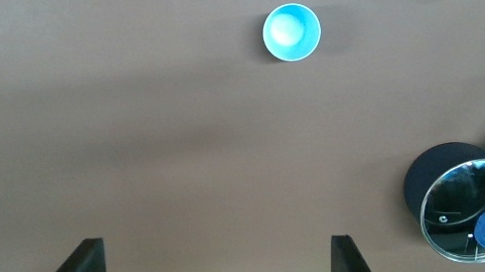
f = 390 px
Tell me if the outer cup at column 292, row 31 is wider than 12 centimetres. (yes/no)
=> no
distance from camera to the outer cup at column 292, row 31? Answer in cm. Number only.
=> 57.7
